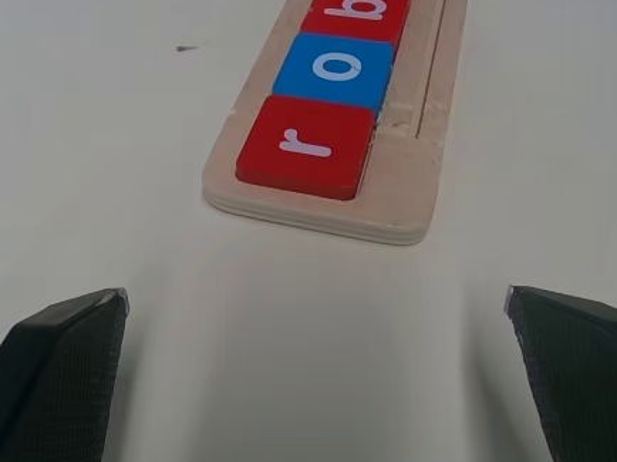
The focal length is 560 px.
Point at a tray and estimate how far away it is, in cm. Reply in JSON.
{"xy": [430, 125], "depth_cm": 14.7}
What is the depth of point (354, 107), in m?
0.146
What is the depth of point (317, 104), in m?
0.147
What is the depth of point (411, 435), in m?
0.108
